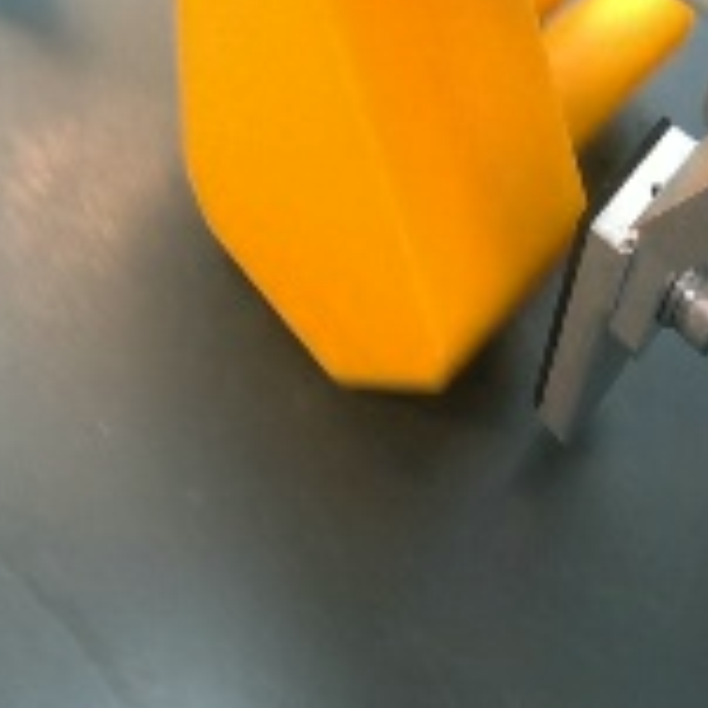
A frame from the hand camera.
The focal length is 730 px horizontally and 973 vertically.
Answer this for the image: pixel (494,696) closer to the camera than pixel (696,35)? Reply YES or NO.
YES
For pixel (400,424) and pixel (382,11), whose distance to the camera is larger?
pixel (400,424)
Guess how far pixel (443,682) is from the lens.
around 11.6 cm
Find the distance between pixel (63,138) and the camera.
around 16.3 cm
